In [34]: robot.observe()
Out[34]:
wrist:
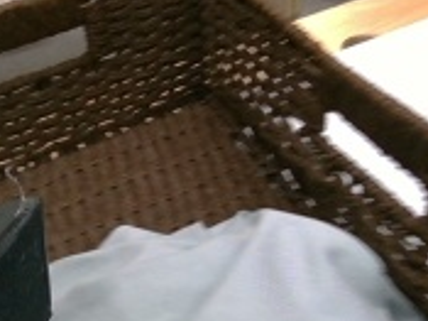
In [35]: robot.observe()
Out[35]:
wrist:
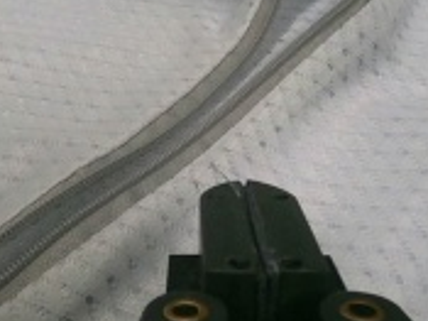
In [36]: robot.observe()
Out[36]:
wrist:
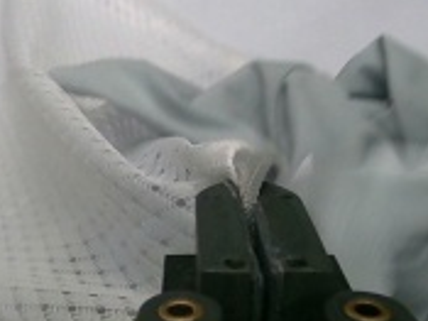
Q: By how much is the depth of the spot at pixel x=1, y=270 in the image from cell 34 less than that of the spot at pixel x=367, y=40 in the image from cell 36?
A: 26.8cm.
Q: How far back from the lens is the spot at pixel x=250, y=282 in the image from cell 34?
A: 18.5cm.
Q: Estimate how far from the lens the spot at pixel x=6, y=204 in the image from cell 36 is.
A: 21.9cm.
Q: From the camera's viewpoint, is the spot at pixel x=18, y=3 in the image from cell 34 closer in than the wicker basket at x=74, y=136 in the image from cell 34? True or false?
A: True.
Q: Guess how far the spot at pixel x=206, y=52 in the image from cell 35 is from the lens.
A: 16.8cm.
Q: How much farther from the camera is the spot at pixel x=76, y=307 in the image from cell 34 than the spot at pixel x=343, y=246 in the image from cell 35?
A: 7.2cm.
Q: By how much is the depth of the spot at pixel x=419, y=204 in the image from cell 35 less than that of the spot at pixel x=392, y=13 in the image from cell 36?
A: 23.4cm.
